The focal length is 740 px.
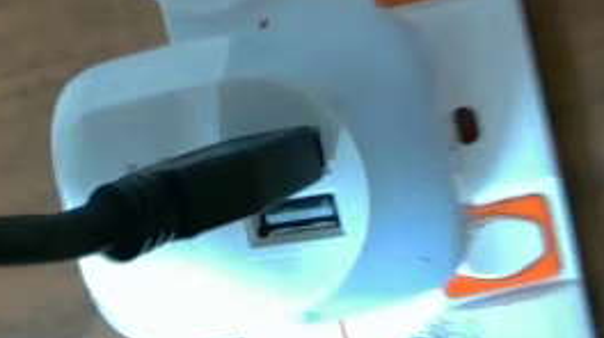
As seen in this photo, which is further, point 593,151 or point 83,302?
point 83,302

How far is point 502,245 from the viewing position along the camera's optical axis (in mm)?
142

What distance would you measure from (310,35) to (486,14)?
0.037 m

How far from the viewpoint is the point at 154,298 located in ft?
0.412

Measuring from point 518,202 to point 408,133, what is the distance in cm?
4.2

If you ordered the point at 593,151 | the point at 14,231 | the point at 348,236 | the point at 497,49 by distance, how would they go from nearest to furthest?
the point at 14,231 → the point at 348,236 → the point at 497,49 → the point at 593,151

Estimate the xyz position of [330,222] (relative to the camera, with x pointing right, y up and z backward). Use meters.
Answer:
(0.004, -0.008, -0.113)

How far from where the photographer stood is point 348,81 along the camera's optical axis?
0.110m

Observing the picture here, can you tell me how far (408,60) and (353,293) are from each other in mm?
36

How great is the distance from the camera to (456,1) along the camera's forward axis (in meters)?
0.133

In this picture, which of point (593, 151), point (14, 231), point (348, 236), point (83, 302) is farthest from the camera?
point (83, 302)

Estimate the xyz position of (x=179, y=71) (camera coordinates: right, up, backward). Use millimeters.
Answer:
(-20, 15, -116)

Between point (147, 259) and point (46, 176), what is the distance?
0.088 m

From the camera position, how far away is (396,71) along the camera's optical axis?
0.111 m

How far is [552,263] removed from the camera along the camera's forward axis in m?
0.144

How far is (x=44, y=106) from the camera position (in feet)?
0.636

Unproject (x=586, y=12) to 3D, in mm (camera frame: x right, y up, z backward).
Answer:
(57, 32, -153)

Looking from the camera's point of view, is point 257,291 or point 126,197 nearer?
point 126,197

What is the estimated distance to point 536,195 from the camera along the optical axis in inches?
5.60

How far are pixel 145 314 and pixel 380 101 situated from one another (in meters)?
0.055

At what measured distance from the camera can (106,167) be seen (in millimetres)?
122

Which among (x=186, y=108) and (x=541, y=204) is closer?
(x=186, y=108)

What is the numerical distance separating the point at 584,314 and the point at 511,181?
30mm
